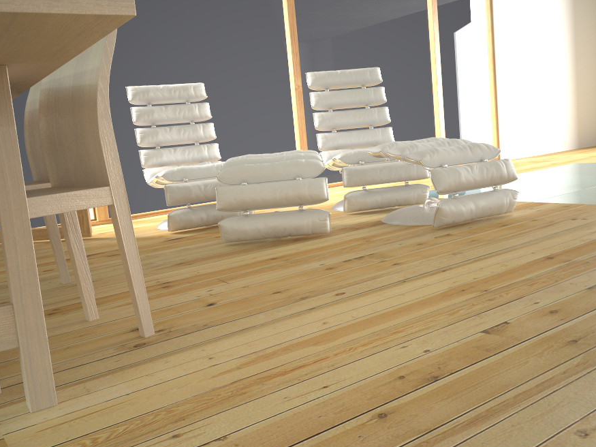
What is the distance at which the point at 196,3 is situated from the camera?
480 cm

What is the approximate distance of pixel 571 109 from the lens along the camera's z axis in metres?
7.75

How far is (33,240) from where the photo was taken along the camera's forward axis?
382 centimetres

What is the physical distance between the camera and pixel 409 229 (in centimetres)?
304

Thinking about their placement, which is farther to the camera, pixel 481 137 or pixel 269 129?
pixel 481 137

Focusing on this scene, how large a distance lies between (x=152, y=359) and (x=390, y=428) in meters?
0.70

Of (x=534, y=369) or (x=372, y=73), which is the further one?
(x=372, y=73)

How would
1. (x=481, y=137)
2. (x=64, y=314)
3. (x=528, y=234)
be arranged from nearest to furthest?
(x=64, y=314) → (x=528, y=234) → (x=481, y=137)

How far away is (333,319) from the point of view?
1717 millimetres

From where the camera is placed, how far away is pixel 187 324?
1.80 meters

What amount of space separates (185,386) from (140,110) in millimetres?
3167

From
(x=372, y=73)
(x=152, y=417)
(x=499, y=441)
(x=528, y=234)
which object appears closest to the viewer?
(x=499, y=441)

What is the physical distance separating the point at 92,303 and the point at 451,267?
1243 mm

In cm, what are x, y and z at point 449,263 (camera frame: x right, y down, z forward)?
(57, 15, 226)

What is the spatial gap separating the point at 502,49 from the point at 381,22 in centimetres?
177

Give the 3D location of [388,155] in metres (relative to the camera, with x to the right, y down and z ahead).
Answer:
(0.48, -0.36, 3.20)

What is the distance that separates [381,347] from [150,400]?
550mm

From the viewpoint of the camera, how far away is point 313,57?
5503 millimetres

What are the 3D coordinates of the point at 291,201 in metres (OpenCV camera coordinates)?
(-0.03, -0.11, 3.02)

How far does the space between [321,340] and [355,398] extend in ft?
1.17

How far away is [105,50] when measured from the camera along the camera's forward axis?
159cm

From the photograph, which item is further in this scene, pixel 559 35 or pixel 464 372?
pixel 559 35

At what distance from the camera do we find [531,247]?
7.83ft
